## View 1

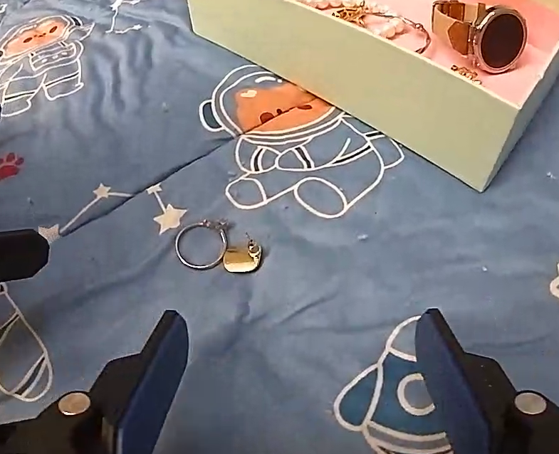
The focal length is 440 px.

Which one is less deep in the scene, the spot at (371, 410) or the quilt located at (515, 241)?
It looks like the spot at (371, 410) is nearer.
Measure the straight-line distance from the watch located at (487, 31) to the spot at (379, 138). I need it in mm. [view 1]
I'd say 94 mm.
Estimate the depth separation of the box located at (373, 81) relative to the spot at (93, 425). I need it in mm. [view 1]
105 mm farther.
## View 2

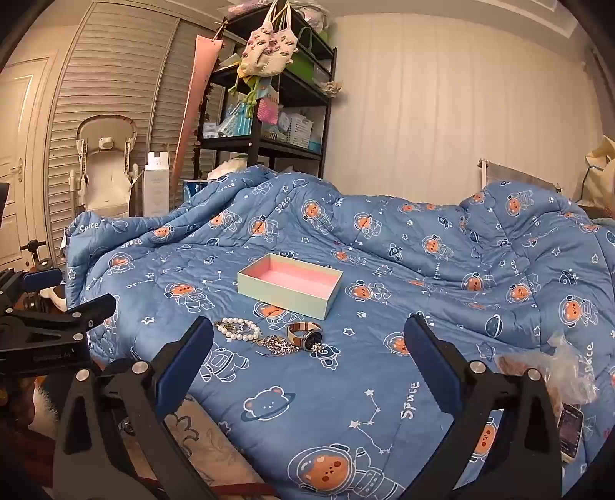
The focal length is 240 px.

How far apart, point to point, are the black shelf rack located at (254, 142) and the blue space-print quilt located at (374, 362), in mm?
Somewhere around 1040 mm.
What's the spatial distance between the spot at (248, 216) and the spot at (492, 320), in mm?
Close to 757 mm.
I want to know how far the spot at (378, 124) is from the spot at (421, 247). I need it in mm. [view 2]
Approximately 1124 mm.
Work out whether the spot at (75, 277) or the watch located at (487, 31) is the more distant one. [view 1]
the watch located at (487, 31)
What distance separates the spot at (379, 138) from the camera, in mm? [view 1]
Estimated at 192 mm.
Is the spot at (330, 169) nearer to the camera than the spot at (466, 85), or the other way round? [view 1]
Should be the spot at (466, 85).
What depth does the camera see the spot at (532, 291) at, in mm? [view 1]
Roughly 138 mm.
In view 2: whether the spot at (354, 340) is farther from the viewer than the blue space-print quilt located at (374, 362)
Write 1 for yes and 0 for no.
1
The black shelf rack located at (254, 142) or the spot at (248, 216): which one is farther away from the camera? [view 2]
The black shelf rack located at (254, 142).
